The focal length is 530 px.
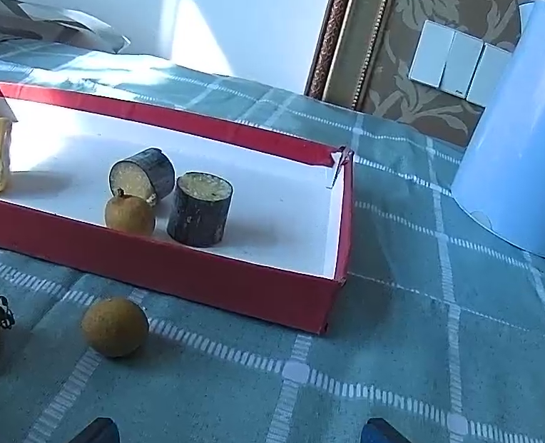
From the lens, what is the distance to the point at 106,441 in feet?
0.36

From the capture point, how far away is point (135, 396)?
21.5 cm

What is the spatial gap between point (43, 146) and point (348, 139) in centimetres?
31.9

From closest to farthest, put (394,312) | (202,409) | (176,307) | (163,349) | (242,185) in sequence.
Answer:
(202,409) → (163,349) → (176,307) → (394,312) → (242,185)

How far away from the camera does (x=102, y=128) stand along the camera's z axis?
16.86 inches

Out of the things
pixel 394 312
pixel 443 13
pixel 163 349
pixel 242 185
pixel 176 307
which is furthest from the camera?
pixel 443 13

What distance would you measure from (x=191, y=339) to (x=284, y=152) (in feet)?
0.70

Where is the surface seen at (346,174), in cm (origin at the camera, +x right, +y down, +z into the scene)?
(5.5, -3.6, 39.9)

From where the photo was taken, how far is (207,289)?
270 millimetres

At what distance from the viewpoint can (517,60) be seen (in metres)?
0.45

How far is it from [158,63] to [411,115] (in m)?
0.36

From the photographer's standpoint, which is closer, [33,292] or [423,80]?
[33,292]

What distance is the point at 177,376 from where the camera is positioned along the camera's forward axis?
23.2 cm

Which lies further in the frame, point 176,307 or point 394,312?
point 394,312

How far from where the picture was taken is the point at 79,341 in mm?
235

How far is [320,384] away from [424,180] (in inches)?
12.84

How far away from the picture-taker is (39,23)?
709 mm

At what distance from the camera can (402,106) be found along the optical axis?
738mm

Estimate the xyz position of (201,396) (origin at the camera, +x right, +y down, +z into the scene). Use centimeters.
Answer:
(-3.1, 7.7, 22.5)

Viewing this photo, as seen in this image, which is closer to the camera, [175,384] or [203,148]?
[175,384]

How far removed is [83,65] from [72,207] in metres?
0.35

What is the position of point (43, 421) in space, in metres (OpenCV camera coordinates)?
(-0.093, 0.079, 0.190)

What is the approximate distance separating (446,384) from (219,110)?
39.0cm
